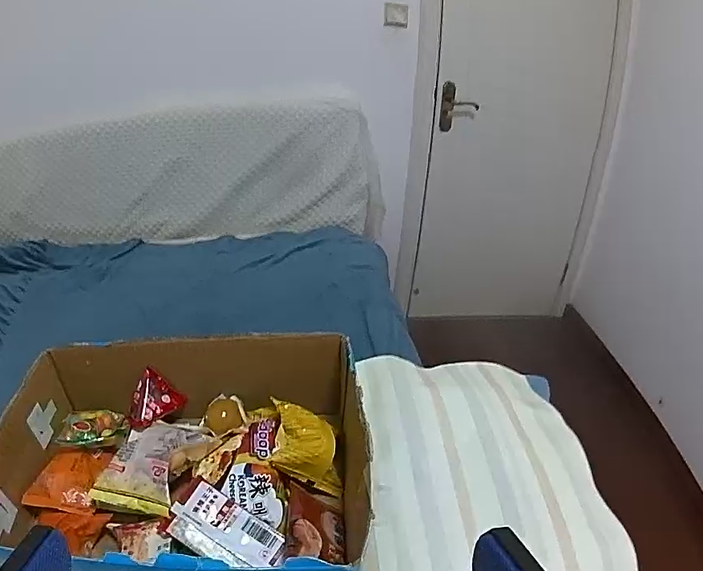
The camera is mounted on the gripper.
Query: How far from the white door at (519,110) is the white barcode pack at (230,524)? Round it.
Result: 1.8 m
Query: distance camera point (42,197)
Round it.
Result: 1.5 m
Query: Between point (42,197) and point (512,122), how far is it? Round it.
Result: 1.7 m
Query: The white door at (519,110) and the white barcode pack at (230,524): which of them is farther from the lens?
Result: the white door
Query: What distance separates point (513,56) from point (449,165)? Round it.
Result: 0.5 m
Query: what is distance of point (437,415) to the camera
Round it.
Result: 0.5 m
